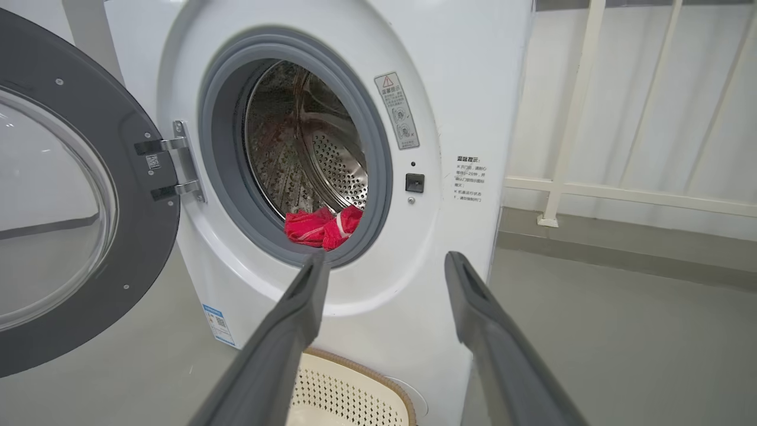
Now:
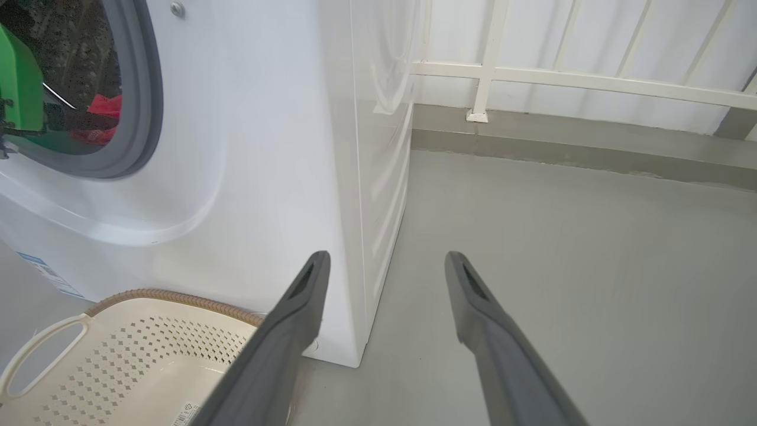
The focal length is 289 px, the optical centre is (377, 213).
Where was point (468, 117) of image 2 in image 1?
[539, 221]
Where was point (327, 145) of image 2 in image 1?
[485, 275]
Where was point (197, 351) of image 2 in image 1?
[322, 403]
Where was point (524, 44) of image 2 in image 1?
[590, 164]
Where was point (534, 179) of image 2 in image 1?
[609, 285]
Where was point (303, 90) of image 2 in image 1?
[479, 248]
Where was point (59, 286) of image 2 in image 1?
[218, 334]
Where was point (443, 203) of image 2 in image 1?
[521, 301]
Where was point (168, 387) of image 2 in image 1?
out of view
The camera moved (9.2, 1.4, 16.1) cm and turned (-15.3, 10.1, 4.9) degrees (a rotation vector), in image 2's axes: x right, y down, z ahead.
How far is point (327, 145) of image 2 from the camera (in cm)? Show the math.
Same point in image 1: (485, 275)
Lens distortion: small
Corrected for the turn = (485, 275) rotated by (15.3, -10.1, -4.9) degrees = (430, 189)
Parallax in x = 430 - 327 = 103 px
Pixels from centre = 430 - 377 = 53 px
Depth = (focal length × move right - pixels from centre × move ahead) / parallax = (289 × 9.2 - 53 × 16.1) / 103 = (2658.8 - 853.3) / 103 = 1805.5 / 103 = 17.5 cm
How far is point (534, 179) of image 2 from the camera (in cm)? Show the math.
Same point in image 1: (609, 285)
Lens distortion: small
Corrected for the turn = (609, 285) rotated by (15.3, -10.1, -4.9) degrees = (533, 187)
Parallax in y = 187 - 179 = 8 px, too small to triangulate
Depth by eye ≈ 78.2 cm
